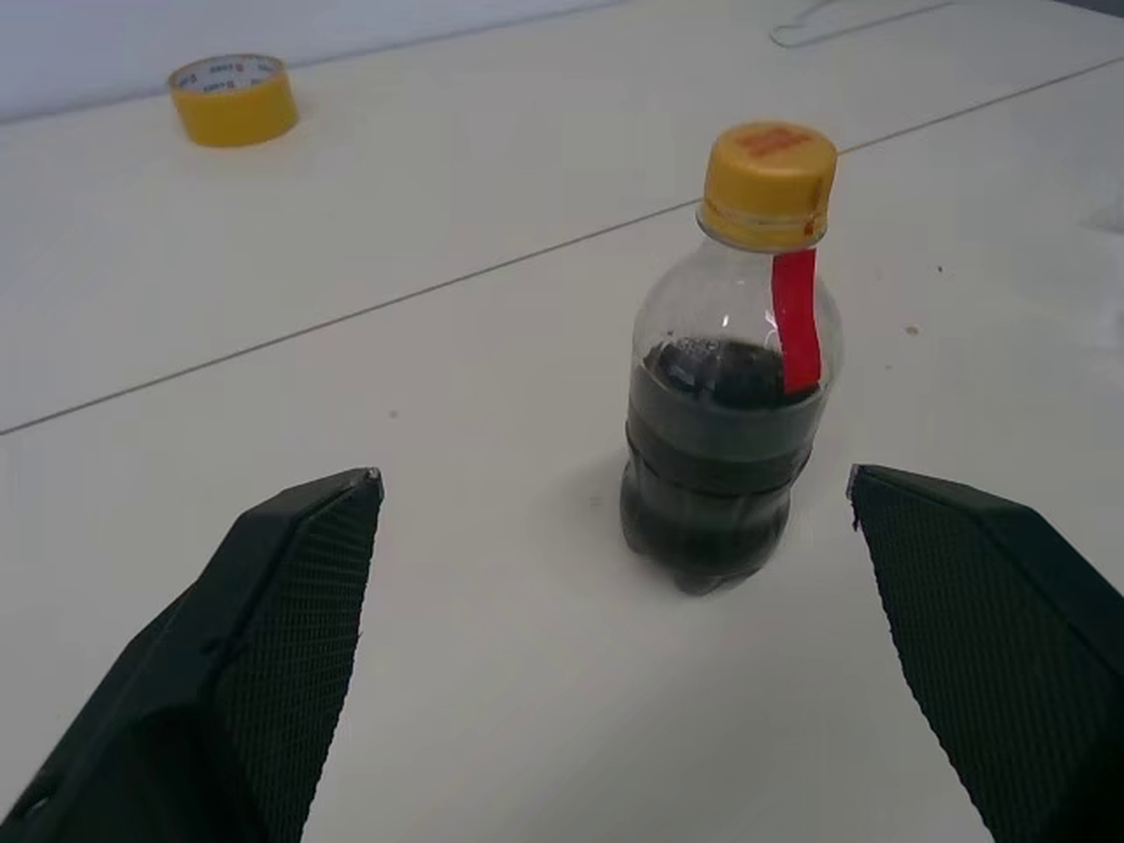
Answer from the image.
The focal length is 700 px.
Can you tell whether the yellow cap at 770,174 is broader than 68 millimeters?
no
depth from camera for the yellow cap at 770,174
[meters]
0.150 meters
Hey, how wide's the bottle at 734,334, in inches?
2.3 inches
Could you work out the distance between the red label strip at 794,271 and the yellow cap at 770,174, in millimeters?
27 millimeters
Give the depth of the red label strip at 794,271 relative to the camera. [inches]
6.6 inches
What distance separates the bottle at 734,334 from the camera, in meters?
0.184 meters
